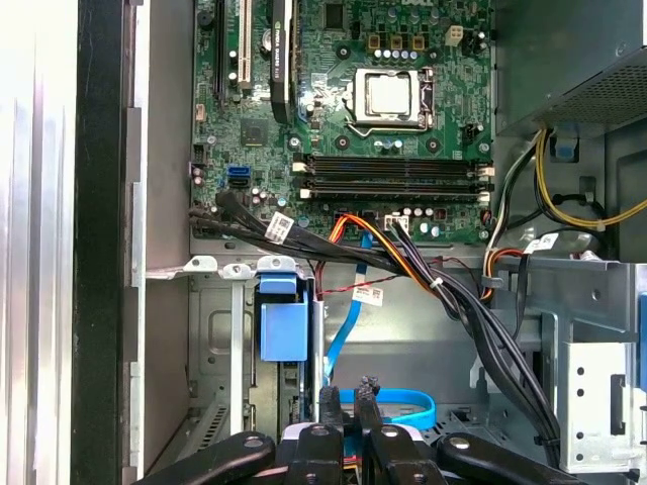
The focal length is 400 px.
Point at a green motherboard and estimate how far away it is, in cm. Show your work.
Position in the image: (407, 63)
Opposite edges: (194, 121), (489, 121)
Apparent span = 489 - 194 = 295 px
True span ~ 24.2 cm
Distance = focal length * true span / apparent span = 400 * 24.2 / 295 = 32.8 cm
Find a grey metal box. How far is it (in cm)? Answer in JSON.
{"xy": [571, 58], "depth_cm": 24.5}
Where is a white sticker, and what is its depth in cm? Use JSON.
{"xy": [279, 226], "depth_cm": 25.2}
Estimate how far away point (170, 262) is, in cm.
27.3
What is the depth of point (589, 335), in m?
0.217
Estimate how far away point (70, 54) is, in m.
0.332
